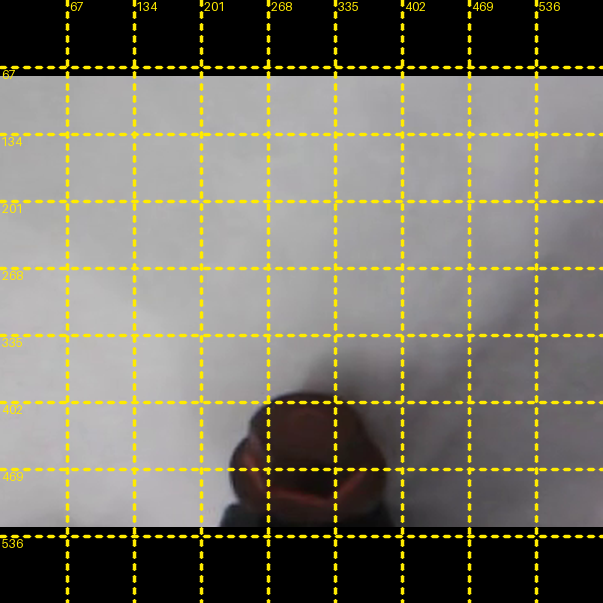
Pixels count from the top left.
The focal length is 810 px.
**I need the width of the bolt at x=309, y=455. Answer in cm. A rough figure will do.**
2 cm.

